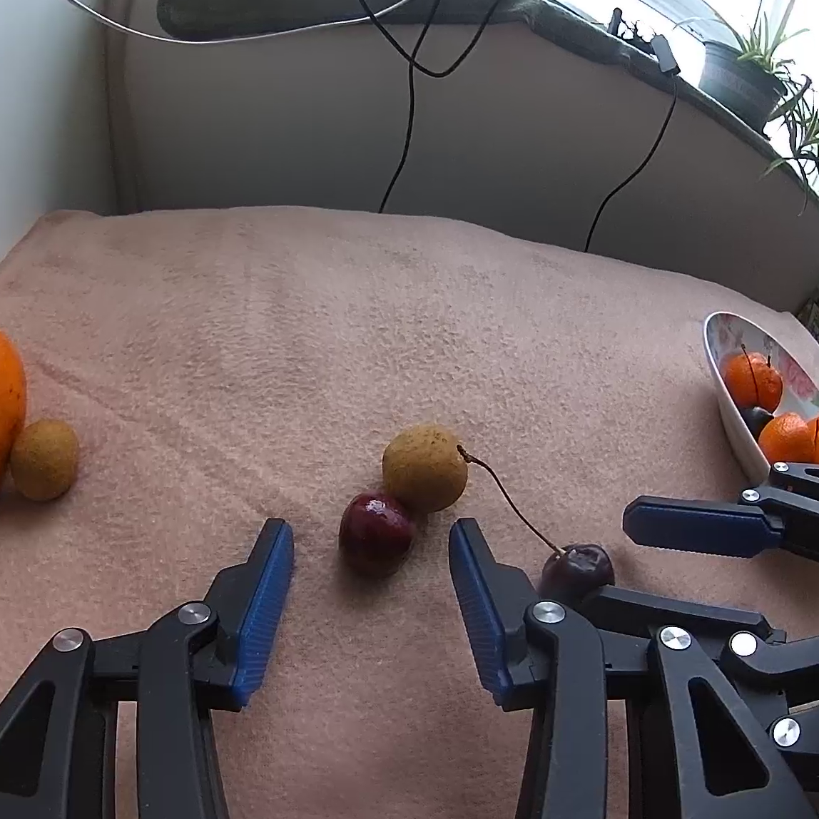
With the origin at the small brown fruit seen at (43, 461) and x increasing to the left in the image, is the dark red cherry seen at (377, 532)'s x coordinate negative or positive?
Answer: Negative
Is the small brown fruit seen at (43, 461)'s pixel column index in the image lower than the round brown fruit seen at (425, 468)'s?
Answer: Yes
